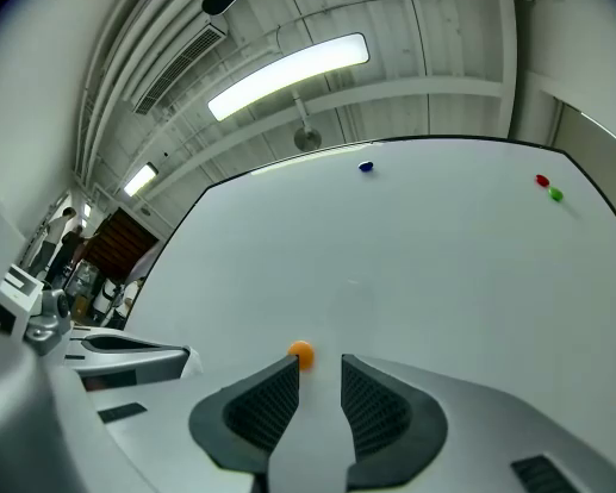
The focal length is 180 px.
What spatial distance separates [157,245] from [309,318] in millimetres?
4748

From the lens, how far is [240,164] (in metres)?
1.88

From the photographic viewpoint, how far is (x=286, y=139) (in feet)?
5.07

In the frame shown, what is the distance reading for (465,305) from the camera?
0.13 m

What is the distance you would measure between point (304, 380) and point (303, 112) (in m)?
1.46

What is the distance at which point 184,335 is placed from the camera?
0.814 feet

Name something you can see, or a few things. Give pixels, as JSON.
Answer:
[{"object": "orange magnet", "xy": [302, 353]}]

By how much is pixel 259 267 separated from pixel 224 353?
0.436 ft

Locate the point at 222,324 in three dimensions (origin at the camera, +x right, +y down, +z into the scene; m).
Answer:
(-0.125, 0.110, 0.234)

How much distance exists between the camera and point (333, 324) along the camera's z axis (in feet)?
0.58

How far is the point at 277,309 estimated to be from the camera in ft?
0.71

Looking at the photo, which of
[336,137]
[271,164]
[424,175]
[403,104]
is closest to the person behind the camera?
[424,175]

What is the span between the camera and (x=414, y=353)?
129mm

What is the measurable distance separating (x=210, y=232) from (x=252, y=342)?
32.2 cm

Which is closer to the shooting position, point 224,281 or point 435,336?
point 435,336

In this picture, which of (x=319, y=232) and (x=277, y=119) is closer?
(x=319, y=232)

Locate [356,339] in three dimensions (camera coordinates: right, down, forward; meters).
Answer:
(0.047, 0.091, 0.157)

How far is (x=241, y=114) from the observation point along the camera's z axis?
4.612ft
